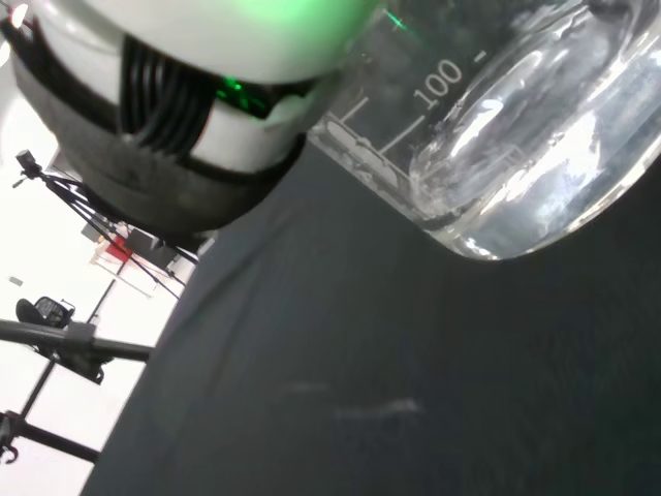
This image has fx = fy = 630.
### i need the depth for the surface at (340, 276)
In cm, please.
36.7

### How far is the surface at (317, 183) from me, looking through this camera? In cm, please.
53.3

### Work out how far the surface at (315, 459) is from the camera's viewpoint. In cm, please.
27.3

